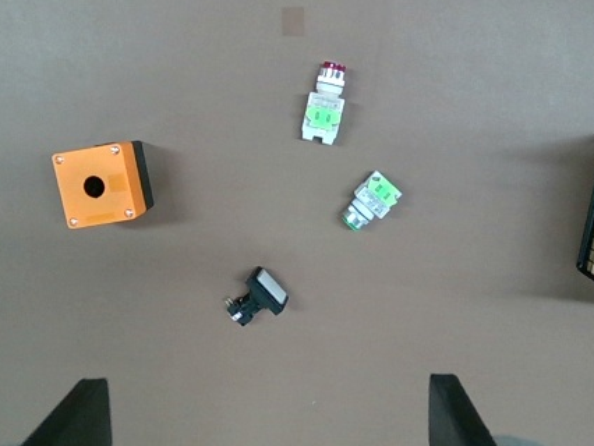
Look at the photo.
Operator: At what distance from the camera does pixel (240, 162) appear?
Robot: 59.2 cm.
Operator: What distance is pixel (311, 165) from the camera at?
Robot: 59.0 cm.
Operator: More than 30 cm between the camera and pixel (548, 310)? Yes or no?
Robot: Yes.
